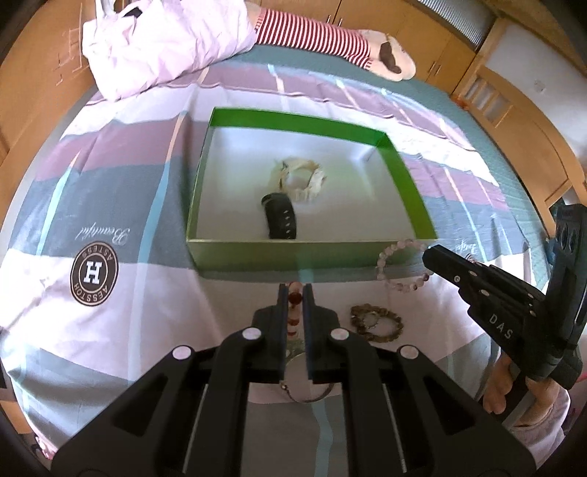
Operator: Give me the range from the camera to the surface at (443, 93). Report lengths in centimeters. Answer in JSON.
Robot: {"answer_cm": 108.6}
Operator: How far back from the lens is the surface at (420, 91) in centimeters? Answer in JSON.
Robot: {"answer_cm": 85.4}
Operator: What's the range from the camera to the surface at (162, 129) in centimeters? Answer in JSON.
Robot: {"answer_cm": 31.9}
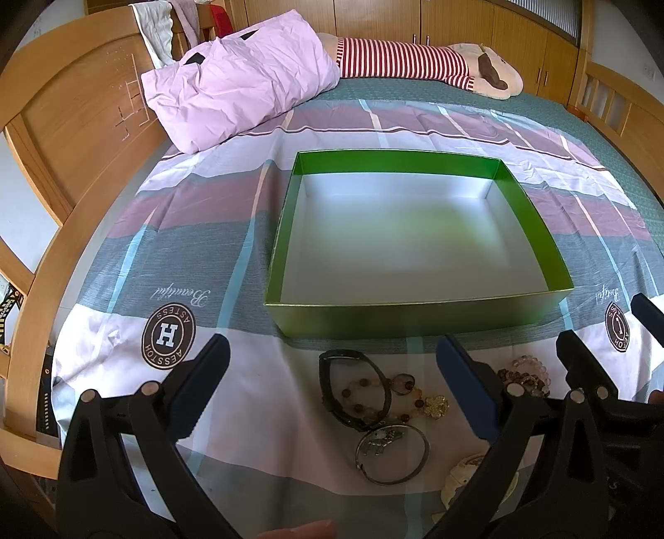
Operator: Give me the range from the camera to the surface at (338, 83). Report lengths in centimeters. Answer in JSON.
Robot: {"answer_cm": 72.1}
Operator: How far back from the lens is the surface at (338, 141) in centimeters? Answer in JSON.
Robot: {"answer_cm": 44.3}
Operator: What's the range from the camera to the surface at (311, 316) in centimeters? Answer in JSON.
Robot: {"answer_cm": 18.6}
